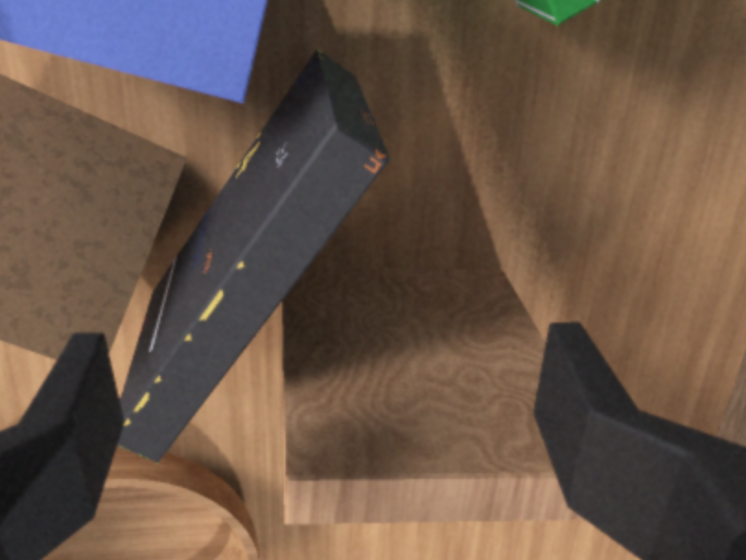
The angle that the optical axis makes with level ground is 60 deg.
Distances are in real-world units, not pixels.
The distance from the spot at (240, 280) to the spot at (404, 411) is 52 mm.
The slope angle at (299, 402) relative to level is 90 deg.
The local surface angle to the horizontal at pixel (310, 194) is 0 deg.
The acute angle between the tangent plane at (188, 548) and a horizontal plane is 0 deg.
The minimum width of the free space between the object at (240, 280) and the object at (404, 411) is 17 mm.
